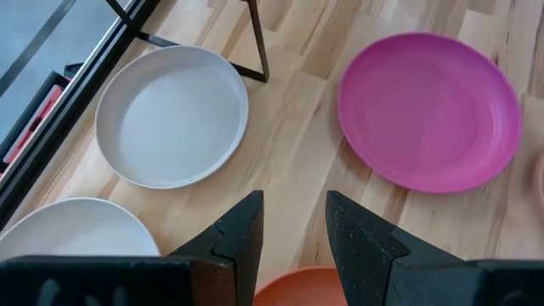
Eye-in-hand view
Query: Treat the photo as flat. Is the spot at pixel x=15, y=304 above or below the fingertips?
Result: Below
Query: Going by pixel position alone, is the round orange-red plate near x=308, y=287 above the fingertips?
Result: No
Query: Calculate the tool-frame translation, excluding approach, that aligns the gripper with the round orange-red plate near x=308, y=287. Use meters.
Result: Right by 0.024 meters, down by 0.159 meters
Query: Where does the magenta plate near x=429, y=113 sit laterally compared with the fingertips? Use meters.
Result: Right by 0.175 meters
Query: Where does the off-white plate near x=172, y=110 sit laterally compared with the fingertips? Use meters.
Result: Left by 0.140 meters
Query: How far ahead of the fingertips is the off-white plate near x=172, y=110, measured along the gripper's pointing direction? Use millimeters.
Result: 252 millimeters
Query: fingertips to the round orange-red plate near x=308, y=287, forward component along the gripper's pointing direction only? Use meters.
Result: 0.113 meters
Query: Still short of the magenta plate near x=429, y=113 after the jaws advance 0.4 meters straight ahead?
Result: No
